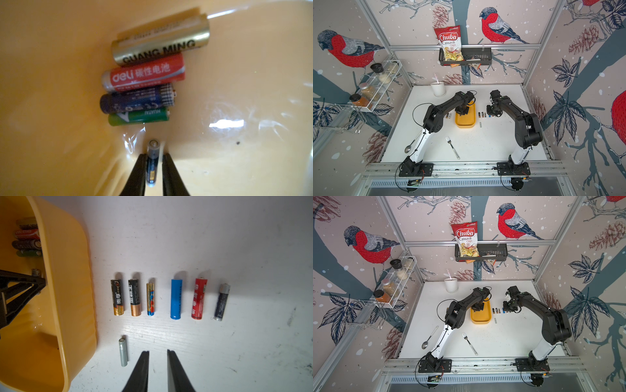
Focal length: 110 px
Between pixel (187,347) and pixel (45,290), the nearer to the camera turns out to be pixel (187,347).
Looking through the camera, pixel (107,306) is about one hundred seventy-six millimetres away.
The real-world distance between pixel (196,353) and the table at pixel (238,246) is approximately one hundred thirty-seven millimetres.
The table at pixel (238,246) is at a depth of one hundred twenty-five millimetres.
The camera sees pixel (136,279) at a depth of one hundred forty-nine millimetres.
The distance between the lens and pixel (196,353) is one hundred sixty millimetres.
